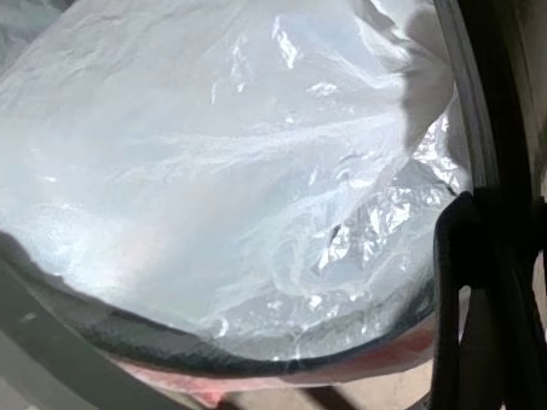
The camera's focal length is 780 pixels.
For the log: distance between pixel (510, 133) and pixel (116, 375)? (in centimeters)
16.2 cm
How much more distant from the viewpoint is pixel (45, 252) than pixel (510, 133)? (in centimeters)
13.9 cm
How far from the camera would you say pixel (107, 324) is? (in centimeters)
25.4 cm
How far would I have to move to get from pixel (45, 252) to pixel (59, 151) in a straight line? (in centimeters)
3.1 cm
